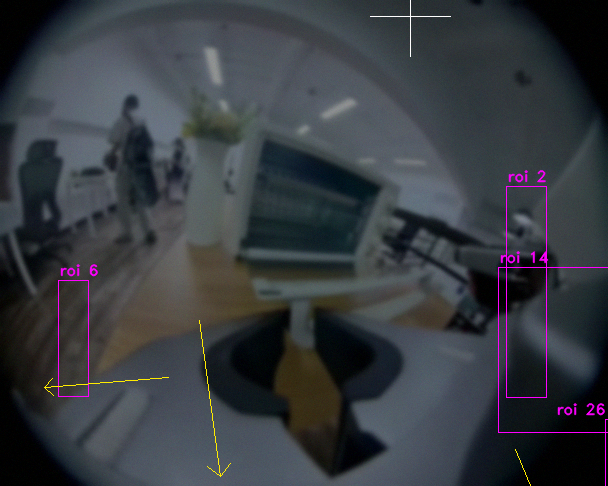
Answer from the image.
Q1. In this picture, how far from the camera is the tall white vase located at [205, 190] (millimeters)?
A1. 267

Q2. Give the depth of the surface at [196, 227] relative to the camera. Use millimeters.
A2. 288

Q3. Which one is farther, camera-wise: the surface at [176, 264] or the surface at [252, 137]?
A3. surface at [176, 264]

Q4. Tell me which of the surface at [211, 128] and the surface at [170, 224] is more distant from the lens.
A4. surface at [170, 224]

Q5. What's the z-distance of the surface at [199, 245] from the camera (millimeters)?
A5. 304

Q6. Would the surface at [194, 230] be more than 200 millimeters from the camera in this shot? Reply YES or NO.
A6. YES

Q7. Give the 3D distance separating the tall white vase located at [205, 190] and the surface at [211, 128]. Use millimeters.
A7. 132

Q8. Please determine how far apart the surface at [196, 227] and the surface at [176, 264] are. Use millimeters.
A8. 102

